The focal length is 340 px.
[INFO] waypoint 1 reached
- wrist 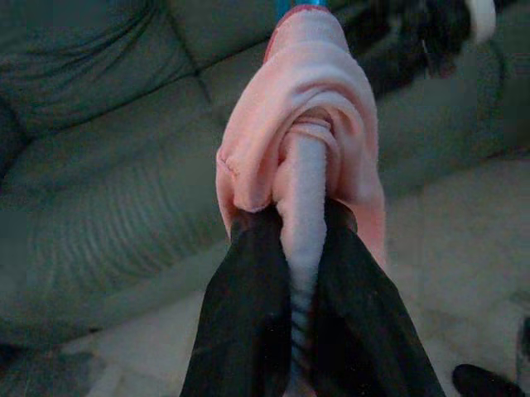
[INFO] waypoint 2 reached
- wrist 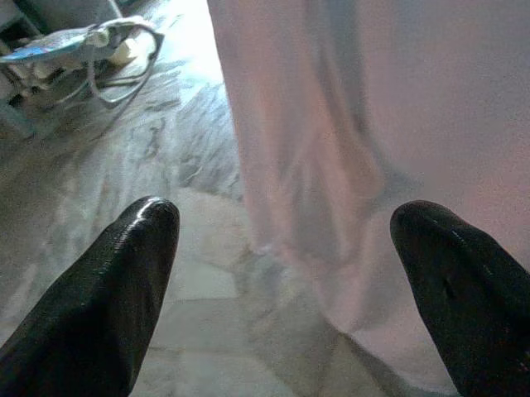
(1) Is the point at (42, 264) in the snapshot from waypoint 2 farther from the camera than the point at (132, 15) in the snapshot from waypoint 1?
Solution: Yes
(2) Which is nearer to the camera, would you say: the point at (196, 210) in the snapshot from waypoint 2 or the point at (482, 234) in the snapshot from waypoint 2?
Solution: The point at (482, 234) in the snapshot from waypoint 2
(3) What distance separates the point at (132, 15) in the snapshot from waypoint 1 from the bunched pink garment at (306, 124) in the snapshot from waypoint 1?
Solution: 989 millimeters
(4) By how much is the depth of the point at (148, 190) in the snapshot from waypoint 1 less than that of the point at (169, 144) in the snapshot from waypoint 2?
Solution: 610 millimeters
